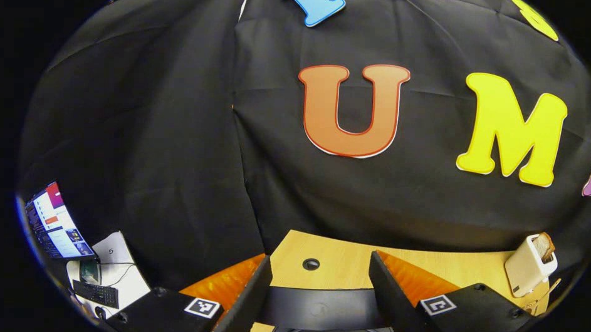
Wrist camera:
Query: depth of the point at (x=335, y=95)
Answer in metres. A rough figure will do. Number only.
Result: 0.50
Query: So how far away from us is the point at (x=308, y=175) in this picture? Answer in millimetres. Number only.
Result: 604
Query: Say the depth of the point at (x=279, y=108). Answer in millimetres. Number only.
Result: 606
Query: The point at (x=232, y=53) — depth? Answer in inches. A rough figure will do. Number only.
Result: 24
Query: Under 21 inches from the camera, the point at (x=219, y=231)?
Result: Nope
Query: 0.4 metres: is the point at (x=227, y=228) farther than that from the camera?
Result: Yep
